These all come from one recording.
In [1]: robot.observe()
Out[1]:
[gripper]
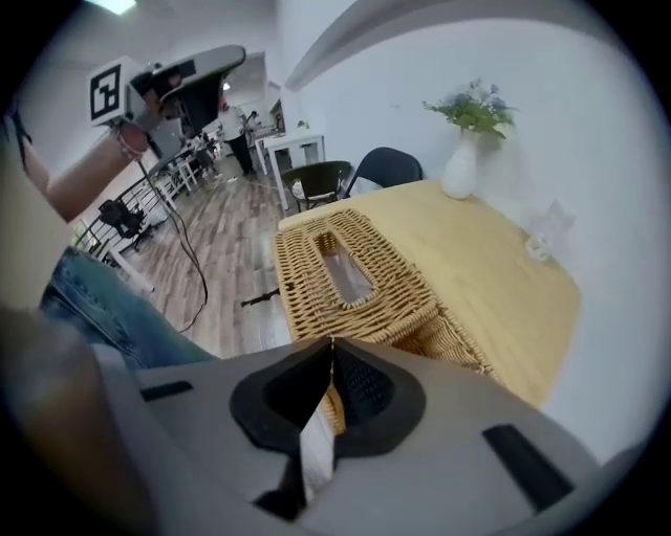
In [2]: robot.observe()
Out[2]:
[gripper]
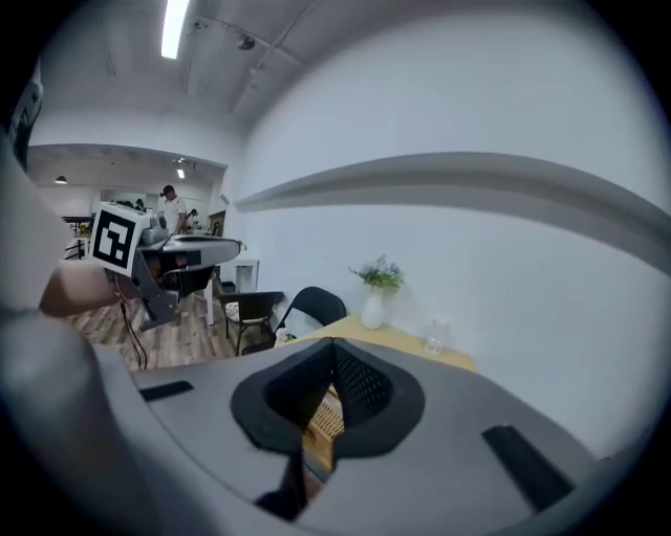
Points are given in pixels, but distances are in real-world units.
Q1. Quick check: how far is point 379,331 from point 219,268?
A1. 3.30 m

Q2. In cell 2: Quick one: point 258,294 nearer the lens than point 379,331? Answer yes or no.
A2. no

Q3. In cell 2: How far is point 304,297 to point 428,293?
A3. 0.74 m

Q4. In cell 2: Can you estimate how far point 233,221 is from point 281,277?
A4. 1.89 m

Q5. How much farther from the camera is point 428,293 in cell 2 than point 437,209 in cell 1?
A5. 0.25 m

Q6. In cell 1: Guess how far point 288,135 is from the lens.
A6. 1.44 m

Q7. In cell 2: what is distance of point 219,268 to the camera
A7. 2.79 m

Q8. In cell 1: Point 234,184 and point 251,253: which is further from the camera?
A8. point 234,184

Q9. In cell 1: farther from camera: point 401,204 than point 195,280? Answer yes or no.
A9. no

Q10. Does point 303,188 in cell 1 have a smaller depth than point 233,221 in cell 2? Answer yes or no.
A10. yes

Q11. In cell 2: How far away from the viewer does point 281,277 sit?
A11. 1.39 m

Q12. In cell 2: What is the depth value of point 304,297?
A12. 1.03 m

